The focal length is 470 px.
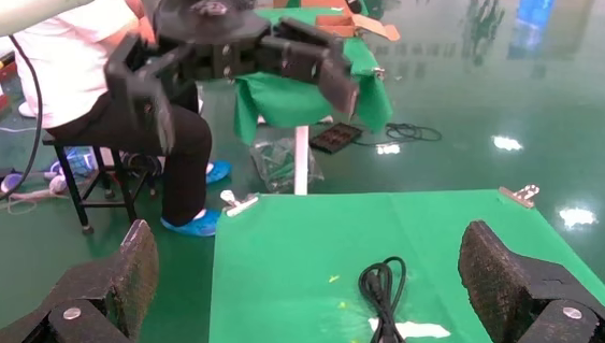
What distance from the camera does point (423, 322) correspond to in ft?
2.107

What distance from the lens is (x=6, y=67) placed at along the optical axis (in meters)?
3.076

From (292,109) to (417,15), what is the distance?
3.287 meters

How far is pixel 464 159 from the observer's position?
2.417 meters

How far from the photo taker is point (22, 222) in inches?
71.42

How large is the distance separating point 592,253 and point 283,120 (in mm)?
1259

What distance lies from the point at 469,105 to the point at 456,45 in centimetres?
117.4

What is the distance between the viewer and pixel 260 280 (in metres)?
0.706

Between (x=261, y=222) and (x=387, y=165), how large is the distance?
1.642 metres

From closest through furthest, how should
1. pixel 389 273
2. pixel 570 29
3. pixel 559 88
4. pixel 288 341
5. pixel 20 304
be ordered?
pixel 288 341 → pixel 389 273 → pixel 20 304 → pixel 559 88 → pixel 570 29

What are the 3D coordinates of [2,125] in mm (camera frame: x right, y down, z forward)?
(-1646, -255, 2490)

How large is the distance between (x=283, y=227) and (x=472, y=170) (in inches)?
68.21

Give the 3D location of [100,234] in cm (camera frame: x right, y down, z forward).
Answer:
(-78.9, 24.7, 177.1)

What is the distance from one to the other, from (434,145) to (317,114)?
96.1 centimetres

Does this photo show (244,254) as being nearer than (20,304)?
Yes

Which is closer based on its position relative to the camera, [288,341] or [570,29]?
[288,341]

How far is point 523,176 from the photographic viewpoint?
225.6cm

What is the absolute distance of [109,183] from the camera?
205.9cm

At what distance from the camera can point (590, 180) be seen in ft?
7.268

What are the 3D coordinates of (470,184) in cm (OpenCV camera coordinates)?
(77.8, 6.3, 222.9)

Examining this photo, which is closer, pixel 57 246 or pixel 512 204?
pixel 512 204

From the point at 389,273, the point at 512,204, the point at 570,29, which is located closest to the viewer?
the point at 389,273

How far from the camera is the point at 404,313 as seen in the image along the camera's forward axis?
25.76 inches
